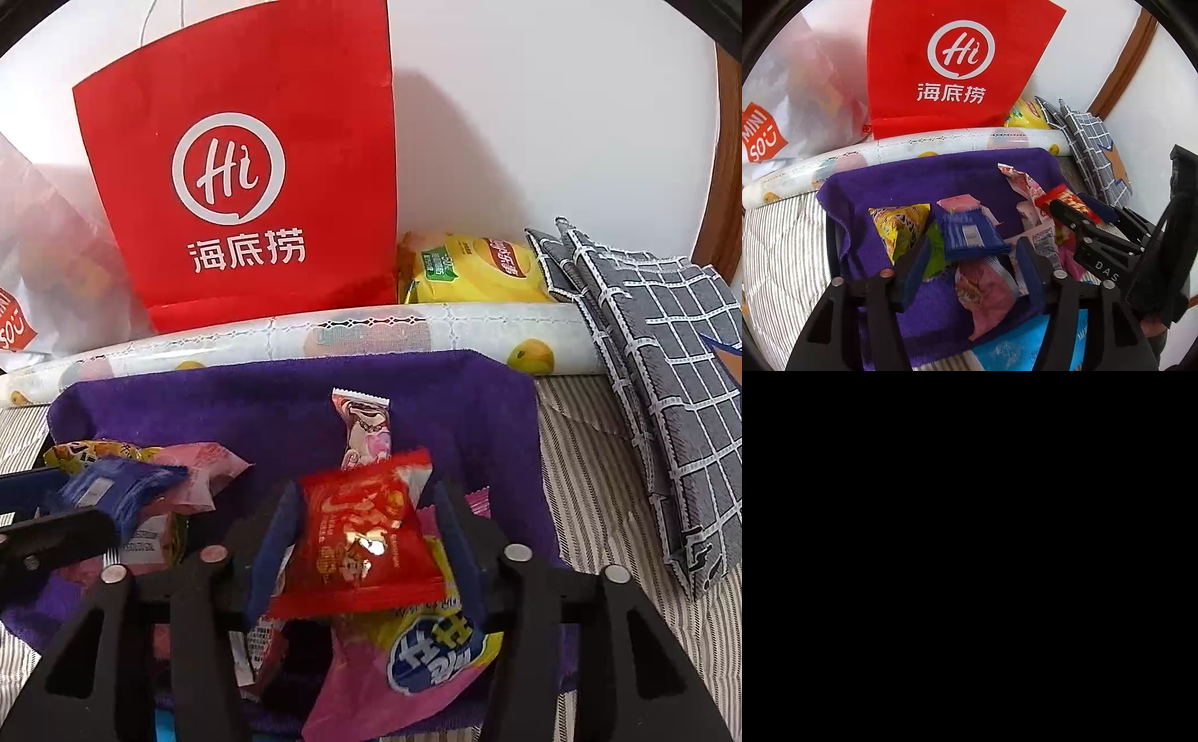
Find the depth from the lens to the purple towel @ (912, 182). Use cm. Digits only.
21.1
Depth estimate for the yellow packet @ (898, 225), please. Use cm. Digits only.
12.4
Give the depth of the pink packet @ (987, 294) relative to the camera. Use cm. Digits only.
11.7
